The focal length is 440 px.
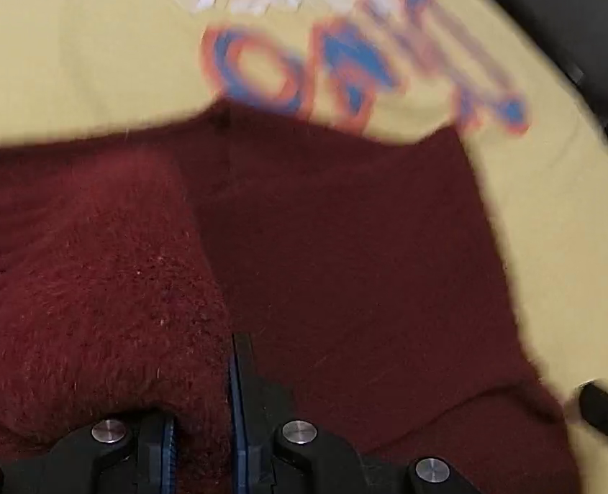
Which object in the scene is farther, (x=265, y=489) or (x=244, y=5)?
(x=244, y=5)

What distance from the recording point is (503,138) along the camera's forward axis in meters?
0.41

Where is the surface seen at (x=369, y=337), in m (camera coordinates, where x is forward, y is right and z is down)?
(0.250, 0.039, 0.051)

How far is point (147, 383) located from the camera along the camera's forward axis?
0.258 feet

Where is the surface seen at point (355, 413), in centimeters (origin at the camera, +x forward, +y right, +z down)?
(22.8, 3.1, 8.9)

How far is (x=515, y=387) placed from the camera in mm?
274

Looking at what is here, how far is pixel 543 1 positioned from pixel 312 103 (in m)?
1.03

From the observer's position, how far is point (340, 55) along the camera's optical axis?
0.37m

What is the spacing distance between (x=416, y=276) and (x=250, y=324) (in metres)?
0.12

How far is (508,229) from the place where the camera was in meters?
0.35

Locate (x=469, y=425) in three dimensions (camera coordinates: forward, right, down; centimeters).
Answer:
(25.2, 11.0, 11.1)

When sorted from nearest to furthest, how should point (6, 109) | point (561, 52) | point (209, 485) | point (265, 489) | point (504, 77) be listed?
point (265, 489) → point (209, 485) → point (6, 109) → point (504, 77) → point (561, 52)

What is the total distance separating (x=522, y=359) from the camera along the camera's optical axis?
0.928ft

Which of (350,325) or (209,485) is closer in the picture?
(209,485)

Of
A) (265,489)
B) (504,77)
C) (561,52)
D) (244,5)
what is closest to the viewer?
(265,489)

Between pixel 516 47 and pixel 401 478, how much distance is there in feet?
2.21

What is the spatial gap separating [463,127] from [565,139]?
0.22 m

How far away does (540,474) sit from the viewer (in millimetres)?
261

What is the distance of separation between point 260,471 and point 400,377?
0.628 ft

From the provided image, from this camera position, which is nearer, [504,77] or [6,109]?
[6,109]

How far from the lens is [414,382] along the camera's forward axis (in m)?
0.25

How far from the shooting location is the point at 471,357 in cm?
26.8

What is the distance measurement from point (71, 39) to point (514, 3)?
1168mm
